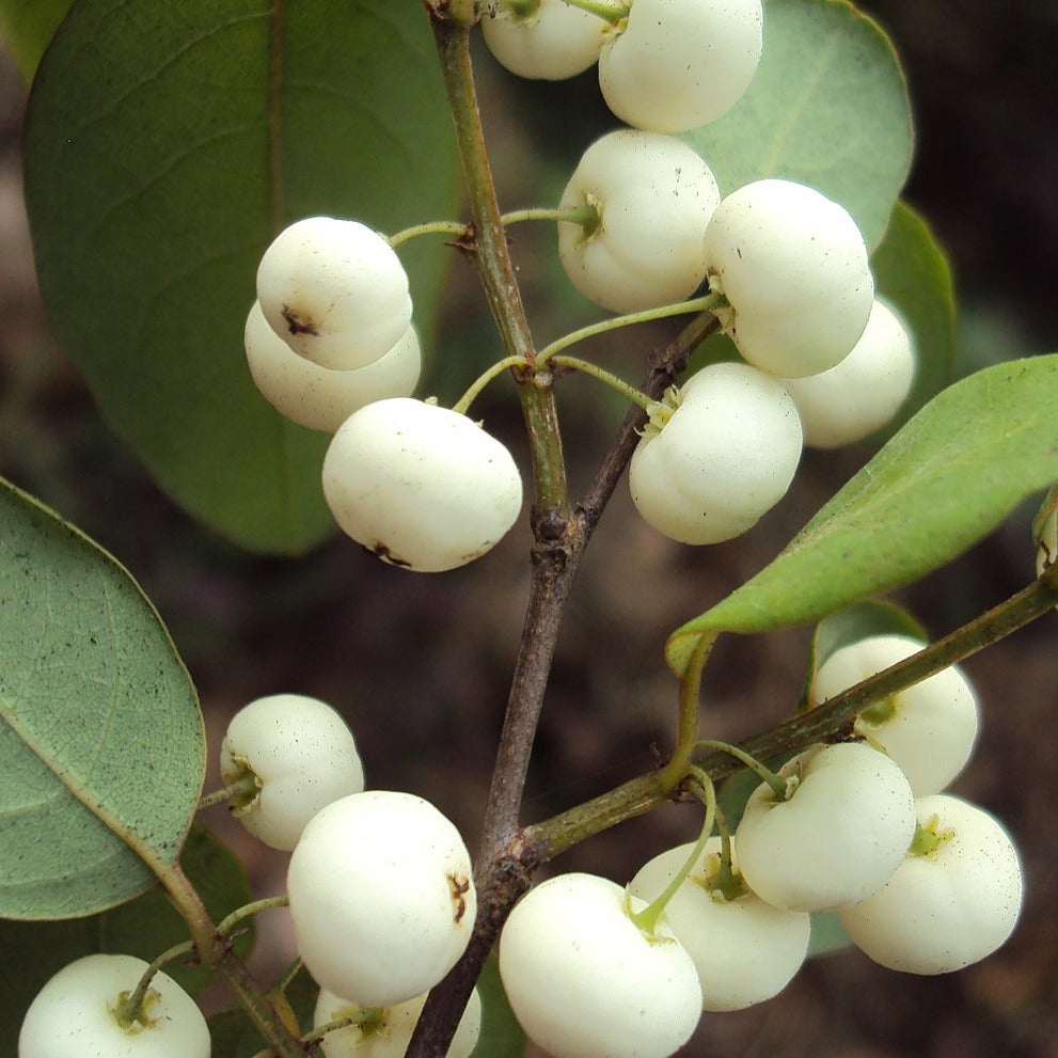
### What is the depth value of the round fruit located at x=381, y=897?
Approximately 2.9 in.

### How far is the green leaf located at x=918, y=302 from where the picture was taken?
That's 4.2 in.

